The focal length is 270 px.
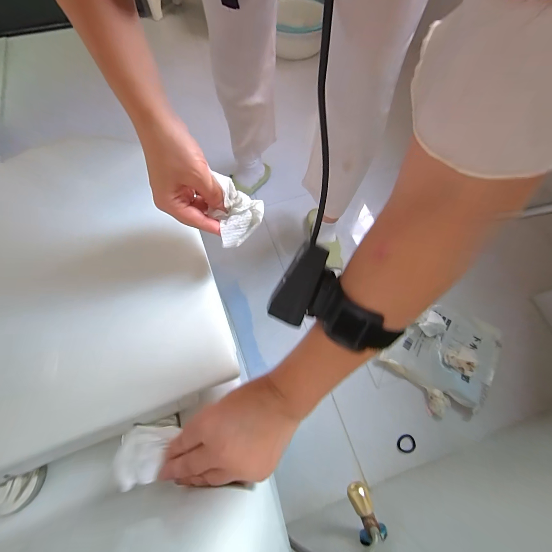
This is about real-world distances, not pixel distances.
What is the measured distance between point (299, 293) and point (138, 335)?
0.23 m

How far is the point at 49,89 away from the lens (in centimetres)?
115.4

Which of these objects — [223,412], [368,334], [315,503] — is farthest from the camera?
[315,503]

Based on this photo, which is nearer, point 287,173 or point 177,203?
point 177,203

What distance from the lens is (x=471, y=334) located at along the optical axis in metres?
0.71

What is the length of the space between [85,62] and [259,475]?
68.61 inches

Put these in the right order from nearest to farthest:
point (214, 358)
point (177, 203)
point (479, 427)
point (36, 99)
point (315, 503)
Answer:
point (177, 203) < point (214, 358) < point (315, 503) < point (479, 427) < point (36, 99)

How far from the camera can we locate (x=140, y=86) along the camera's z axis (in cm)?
23.2

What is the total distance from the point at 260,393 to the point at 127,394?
16.2cm

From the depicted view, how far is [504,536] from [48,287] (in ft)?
4.45

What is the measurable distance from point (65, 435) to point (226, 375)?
0.583ft

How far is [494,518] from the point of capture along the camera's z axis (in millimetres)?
856

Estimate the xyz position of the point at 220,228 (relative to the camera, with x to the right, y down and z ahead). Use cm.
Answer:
(-6.1, -5.2, 29.5)

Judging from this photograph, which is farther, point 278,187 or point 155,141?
point 278,187

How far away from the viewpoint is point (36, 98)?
1.13 m

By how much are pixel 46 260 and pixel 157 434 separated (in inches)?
12.83

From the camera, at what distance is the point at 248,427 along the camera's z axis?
22.5 cm

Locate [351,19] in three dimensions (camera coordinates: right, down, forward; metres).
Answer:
(0.105, -0.357, 0.374)

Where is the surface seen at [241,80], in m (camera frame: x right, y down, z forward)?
(-0.072, -0.407, 0.561)

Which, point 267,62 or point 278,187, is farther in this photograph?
point 278,187

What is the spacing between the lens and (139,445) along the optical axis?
26.2 cm

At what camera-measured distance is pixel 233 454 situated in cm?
21.6

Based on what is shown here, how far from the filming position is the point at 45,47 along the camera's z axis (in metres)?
1.20
